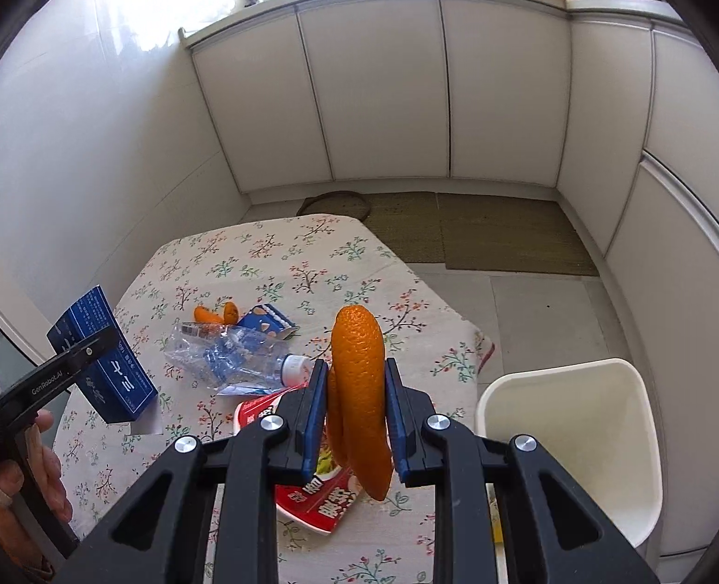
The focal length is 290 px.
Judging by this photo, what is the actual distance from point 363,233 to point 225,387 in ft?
0.929

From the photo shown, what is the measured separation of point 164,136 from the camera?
610 millimetres

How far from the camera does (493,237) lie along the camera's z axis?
0.768 m

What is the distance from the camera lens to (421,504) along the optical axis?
180 mm

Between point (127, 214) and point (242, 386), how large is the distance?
629 millimetres

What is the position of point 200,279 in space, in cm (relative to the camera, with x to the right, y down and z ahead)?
(-24.7, -2.0, 39.6)

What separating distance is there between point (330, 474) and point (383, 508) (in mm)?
60

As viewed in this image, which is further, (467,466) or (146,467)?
(146,467)

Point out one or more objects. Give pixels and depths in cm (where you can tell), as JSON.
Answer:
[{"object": "white plastic bin", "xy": [593, 409]}, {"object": "floral-cloth tabletop", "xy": [287, 264], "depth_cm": 39.4}]

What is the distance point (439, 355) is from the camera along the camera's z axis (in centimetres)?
27.5

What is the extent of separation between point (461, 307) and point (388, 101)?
620mm

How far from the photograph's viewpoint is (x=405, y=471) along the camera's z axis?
6.3cm

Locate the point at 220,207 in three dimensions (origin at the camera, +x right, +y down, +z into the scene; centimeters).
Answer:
(-50.4, -31.0, 92.7)

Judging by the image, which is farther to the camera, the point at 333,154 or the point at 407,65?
the point at 333,154

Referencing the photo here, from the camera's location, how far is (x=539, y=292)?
0.617 m

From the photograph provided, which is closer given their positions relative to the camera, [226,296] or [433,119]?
[226,296]

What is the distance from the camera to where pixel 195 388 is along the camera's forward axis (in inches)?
11.14

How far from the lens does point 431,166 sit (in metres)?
0.855
